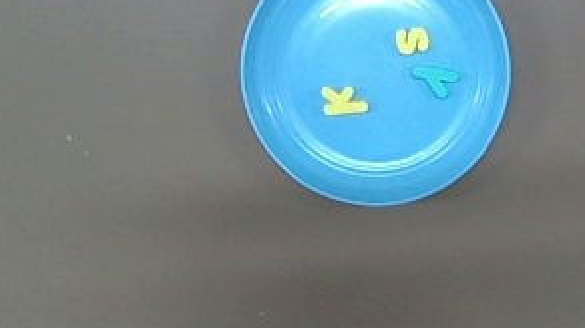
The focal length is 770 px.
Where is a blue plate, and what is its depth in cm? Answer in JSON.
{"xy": [377, 66], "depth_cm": 58.2}
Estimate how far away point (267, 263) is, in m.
0.606
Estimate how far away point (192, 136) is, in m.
0.594
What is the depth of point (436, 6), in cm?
57.6
